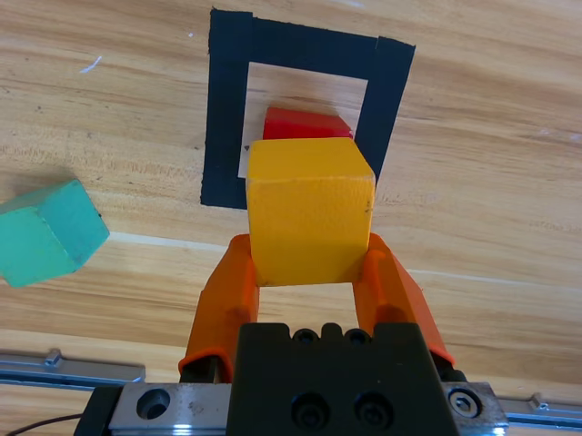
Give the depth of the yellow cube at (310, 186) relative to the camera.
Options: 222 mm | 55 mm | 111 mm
111 mm
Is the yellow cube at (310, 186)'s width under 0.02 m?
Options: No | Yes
No
